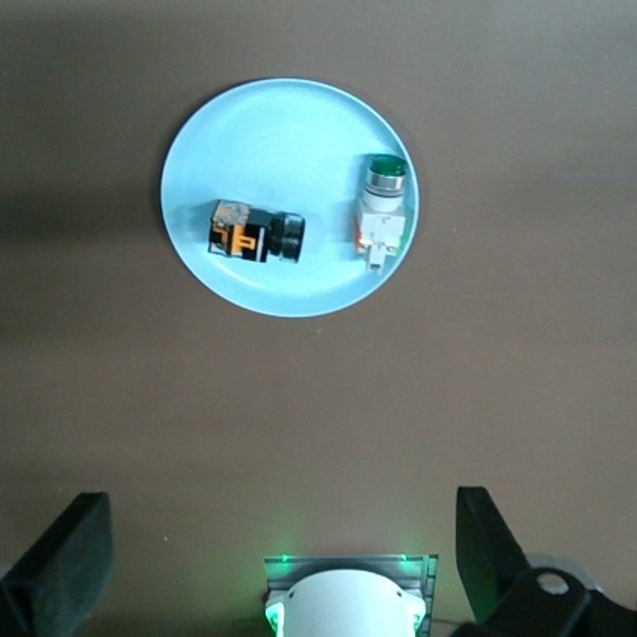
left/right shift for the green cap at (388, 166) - 54 mm right
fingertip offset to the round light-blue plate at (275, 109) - 24 mm left, then 159 mm up, then 252 mm forward
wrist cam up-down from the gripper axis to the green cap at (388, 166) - 119 mm up
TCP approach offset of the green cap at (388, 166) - 249 mm
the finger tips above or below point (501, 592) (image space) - above
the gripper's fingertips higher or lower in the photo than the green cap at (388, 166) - lower
